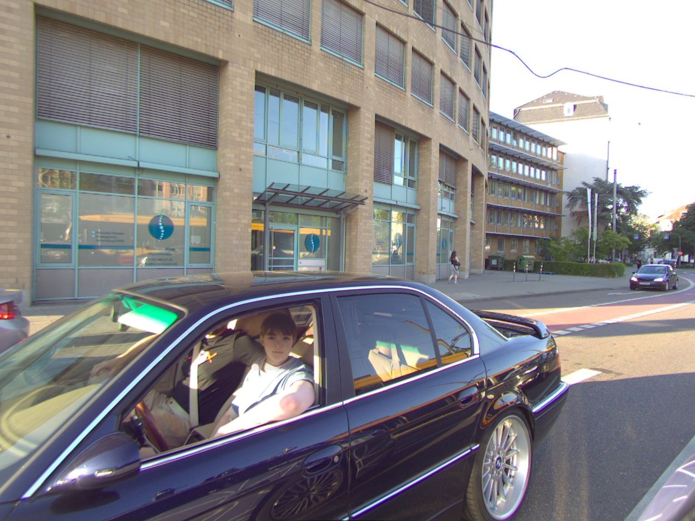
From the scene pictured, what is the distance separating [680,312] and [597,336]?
21.4ft

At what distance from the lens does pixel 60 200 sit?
10.9 metres

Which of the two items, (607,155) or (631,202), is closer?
(631,202)

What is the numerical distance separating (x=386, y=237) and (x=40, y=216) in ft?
41.3

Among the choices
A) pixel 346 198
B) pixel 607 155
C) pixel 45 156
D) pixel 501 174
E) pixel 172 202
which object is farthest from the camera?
pixel 607 155

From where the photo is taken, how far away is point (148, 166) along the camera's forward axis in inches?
464

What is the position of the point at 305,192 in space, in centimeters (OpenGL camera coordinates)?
(-139, 214, -1406)

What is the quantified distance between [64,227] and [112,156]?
216 cm

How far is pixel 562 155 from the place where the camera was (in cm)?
6074

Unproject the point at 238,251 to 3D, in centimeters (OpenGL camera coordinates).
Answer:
(-330, 26, -1305)

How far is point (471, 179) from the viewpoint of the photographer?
2575 centimetres

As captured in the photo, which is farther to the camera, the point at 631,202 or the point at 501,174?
the point at 631,202

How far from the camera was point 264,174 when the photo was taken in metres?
14.4

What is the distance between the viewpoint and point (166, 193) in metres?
15.2

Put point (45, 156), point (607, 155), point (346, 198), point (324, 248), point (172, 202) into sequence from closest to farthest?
1. point (45, 156)
2. point (172, 202)
3. point (346, 198)
4. point (324, 248)
5. point (607, 155)

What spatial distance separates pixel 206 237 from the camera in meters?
13.3

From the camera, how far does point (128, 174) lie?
1177 centimetres

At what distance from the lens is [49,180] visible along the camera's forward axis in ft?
43.1

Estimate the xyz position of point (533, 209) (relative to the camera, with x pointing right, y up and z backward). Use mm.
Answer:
(23199, 6078, -53918)

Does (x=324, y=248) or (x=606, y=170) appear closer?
(x=324, y=248)

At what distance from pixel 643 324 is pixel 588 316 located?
55.5 inches

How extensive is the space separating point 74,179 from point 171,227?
3.43m

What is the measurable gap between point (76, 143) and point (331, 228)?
890cm
